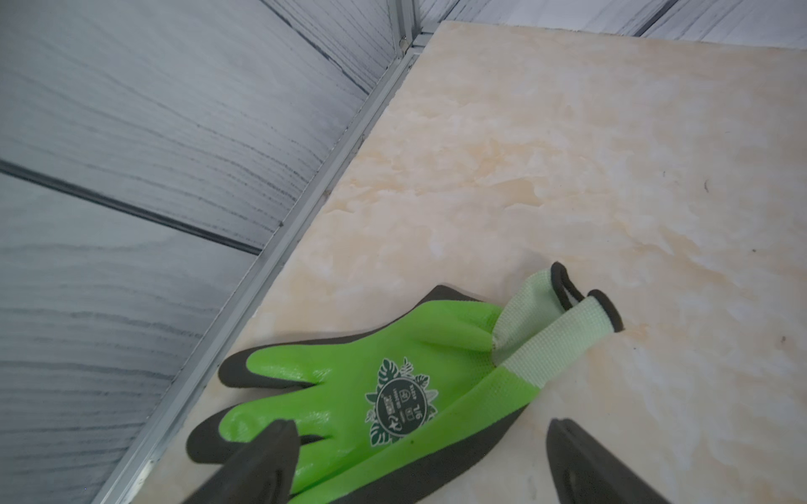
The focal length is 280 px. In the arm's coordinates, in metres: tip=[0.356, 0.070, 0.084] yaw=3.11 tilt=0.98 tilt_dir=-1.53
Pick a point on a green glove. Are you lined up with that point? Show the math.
Green glove: pixel (393, 370)
Going straight down, the gripper lands at: (423, 428)
Gap right in the picture ≈ -0.017 m
Gap up in the picture ≈ 0.026 m
Picture right, in the arm's axes = (cos(yaw), sin(yaw)) = (cos(3.11), sin(3.11)) = (-1.000, 0.032)
Picture up, in the arm's axes = (-sin(yaw), cos(yaw)) = (-0.032, -1.000)
Move = gap right × picture right + gap up × picture up = -0.017 × (-1.000, 0.032) + 0.026 × (-0.032, -1.000) = (0.016, -0.027) m
Goal = tip + move = (0.356, 0.070) + (0.016, -0.027) = (0.372, 0.043) m
Distance to move = √(0.016² + (-0.027)²) = 0.031 m
Lined up (within 0.02 m)? 0.031 ≥ 0.02, so no
